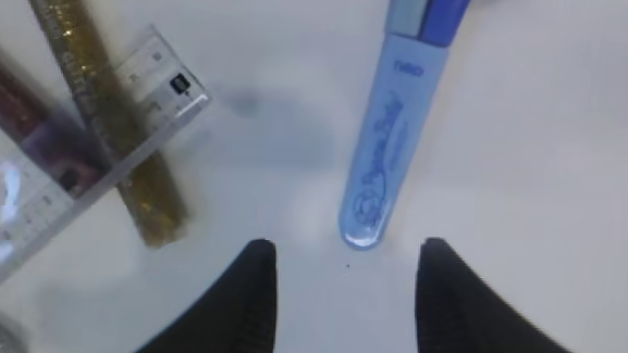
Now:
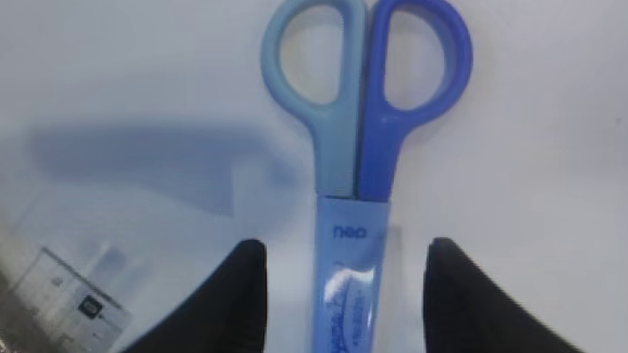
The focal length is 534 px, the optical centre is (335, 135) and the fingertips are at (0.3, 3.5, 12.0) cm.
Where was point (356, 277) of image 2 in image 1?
[405, 109]
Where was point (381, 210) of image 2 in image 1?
[440, 54]
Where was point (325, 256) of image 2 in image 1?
[382, 85]
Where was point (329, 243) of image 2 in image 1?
[388, 74]
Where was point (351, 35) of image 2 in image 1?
out of view
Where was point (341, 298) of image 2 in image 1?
[388, 125]
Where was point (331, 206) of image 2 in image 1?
[396, 43]
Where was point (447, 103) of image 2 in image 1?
out of view
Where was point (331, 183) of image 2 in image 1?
[401, 22]
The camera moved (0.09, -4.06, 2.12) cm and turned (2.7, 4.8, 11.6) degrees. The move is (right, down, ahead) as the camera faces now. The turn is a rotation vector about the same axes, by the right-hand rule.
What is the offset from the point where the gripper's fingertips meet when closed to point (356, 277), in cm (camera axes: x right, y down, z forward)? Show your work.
Match in image 1: (405, 109)
Lens distortion: small
Without the rotation = (405, 109) rotated by (-2.7, -4.8, -11.6) degrees = (356, 125)
Shift in y = 125 - 277 = -152 px
Pixels from centre = 125 - 135 = -10 px
Depth = (focal length * move down - pixels from centre * move ahead) / shift = (534 * (-4.06) - (-10) * 2.12) / (-152) = (-2168.04 - (-21.2)) / (-152) = -2146.84 / (-152) = 14.1 cm
Right of the camera = (x - centre x) * depth / focal length = (356 - 335) * 14.1 / 534 = 0.6 cm
Down from the camera = (y - centre y) * depth / focal length = (277 - 135) * 14.1 / 534 = 3.7 cm
From the fingertips = (right, down, depth) - fingertips = (0.6, 3.7, 14.1) - (0.3, 3.5, 12.0) = (0.3, 0.2, 2.1) cm
Between the fingers? no
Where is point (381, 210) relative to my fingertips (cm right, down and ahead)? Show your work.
Match in image 1: (440, 54)
Lens distortion: small
Without the rotation = (440, 54) rotated by (-2.7, -4.8, -11.6) degrees = (378, 66)
Shift in y = 66 - 210 = -144 px
Pixels from centre = 66 - 135 = -69 px
Depth = (focal length * move down - pixels from centre * move ahead) / shift = (534 * (-4.06) - (-69) * 2.12) / (-144) = (-2168.04 - (-146.28)) / (-144) = -2021.76 / (-144) = 14.0 cm
Right of the camera = (x - centre x) * depth / focal length = (381 - 335) * 14.0 / 534 = 1.2 cm
Down from the camera = (y - centre y) * depth / focal length = (210 - 135) * 14.0 / 534 = 2.0 cm
From the fingertips = (right, down, depth) - fingertips = (1.2, 2.0, 14.0) - (0.3, 3.5, 12.0) = (0.9, -1.5, 2.0) cm
Between the fingers? no
